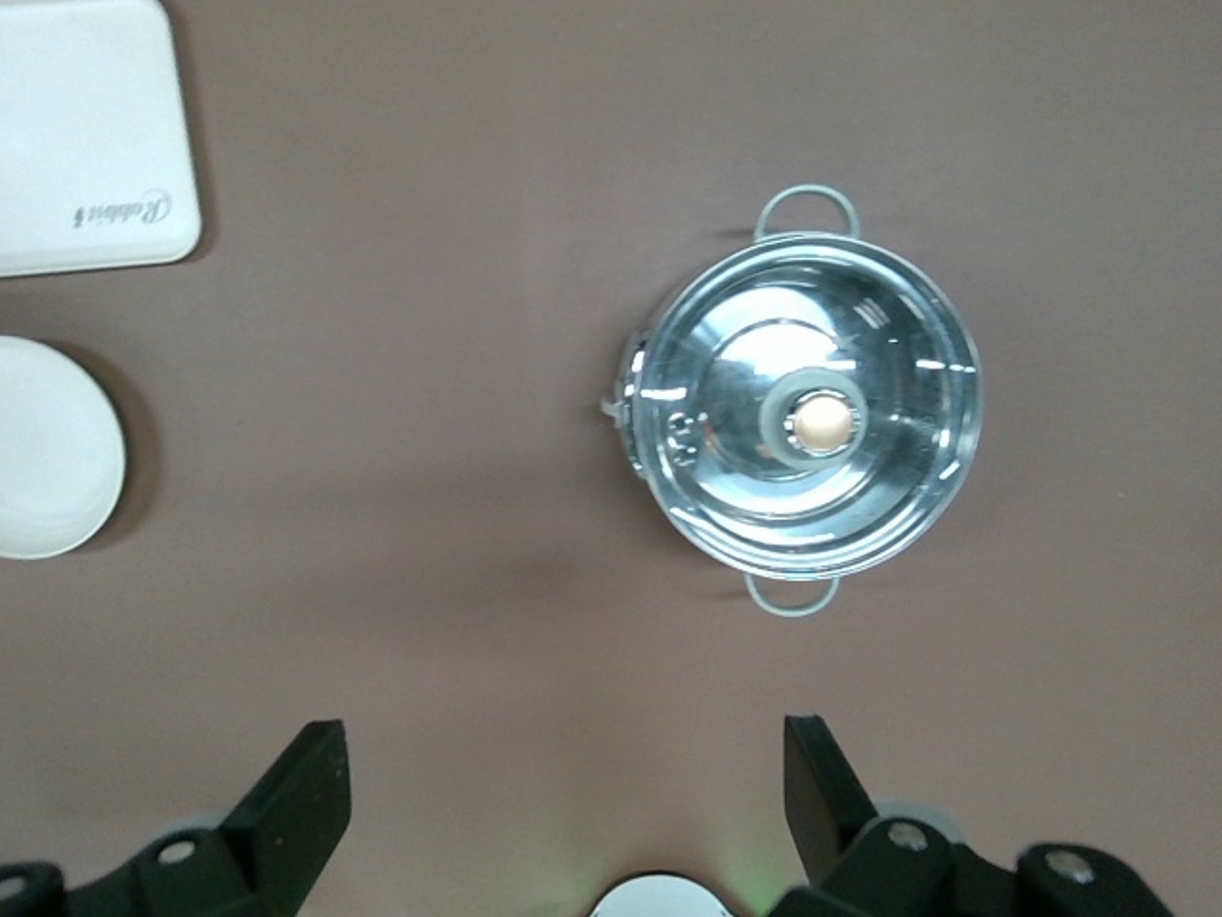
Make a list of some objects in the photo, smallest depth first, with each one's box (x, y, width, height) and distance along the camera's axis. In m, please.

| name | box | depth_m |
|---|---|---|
| white round object | [794, 394, 59, 61] | 0.461 |
| silver pot with lid | [603, 185, 380, 432] | 0.462 |
| white cutting board | [0, 0, 200, 277] | 0.624 |
| white plate | [0, 336, 126, 224] | 0.658 |

